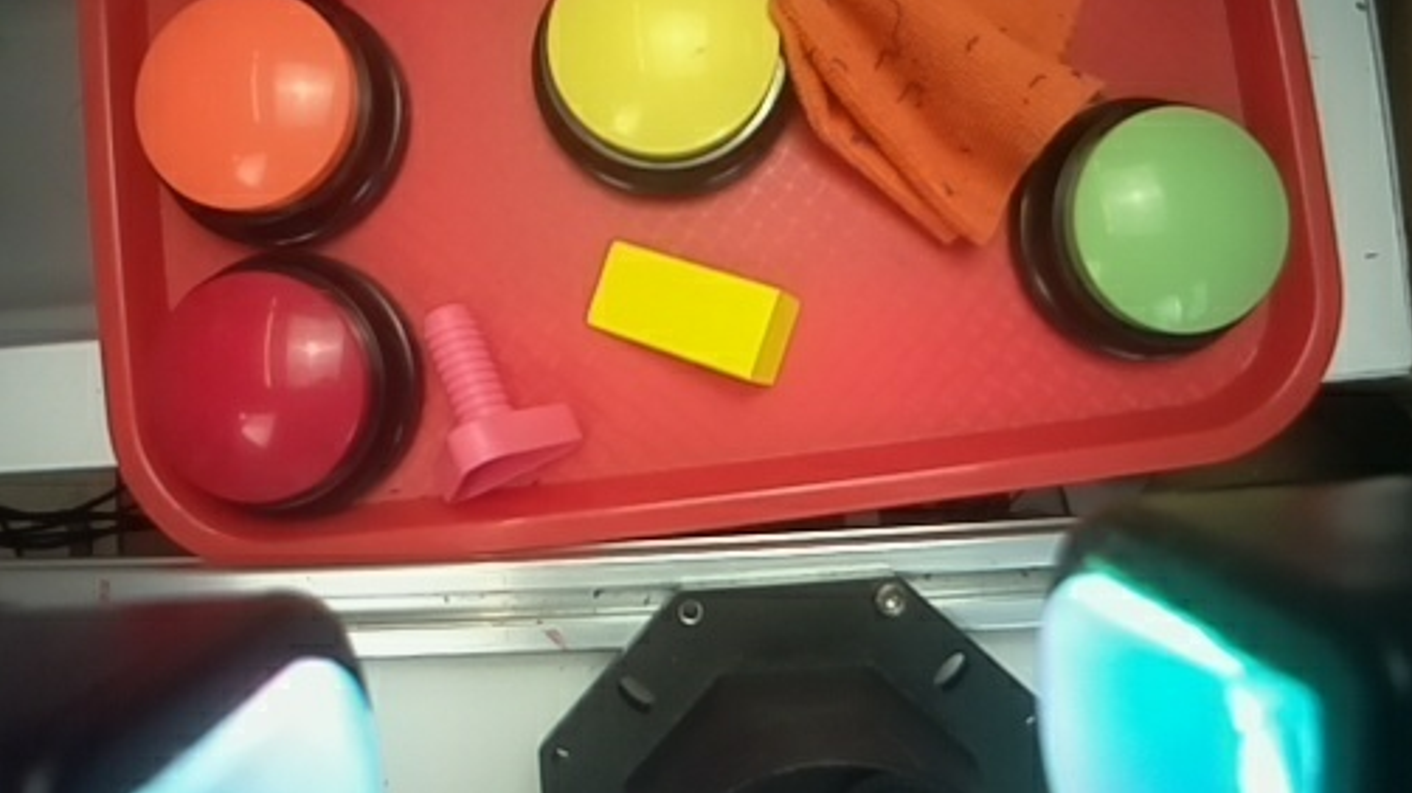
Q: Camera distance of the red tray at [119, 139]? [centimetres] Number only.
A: 29.5
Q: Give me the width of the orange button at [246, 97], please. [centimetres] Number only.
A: 6.8
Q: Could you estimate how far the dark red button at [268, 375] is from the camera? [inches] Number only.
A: 10.8
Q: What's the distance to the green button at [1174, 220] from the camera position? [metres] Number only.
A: 0.279
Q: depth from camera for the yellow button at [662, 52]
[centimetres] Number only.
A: 27.3
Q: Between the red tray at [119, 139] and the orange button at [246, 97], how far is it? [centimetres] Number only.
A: 5.9
